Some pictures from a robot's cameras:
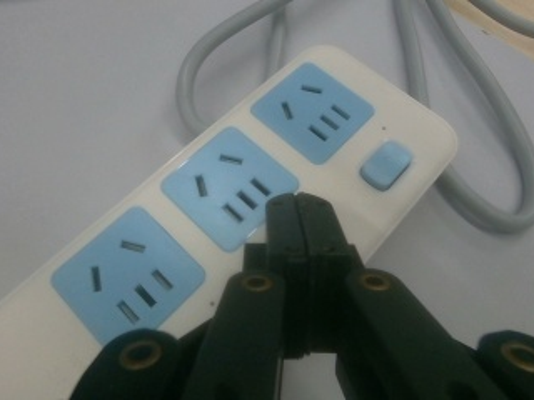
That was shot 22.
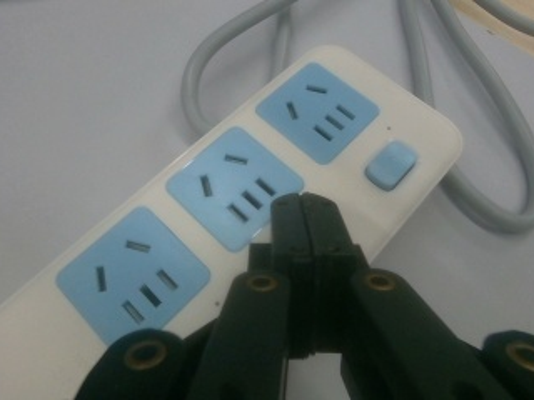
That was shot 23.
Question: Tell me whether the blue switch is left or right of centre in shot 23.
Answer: right

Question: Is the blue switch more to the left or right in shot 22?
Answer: right

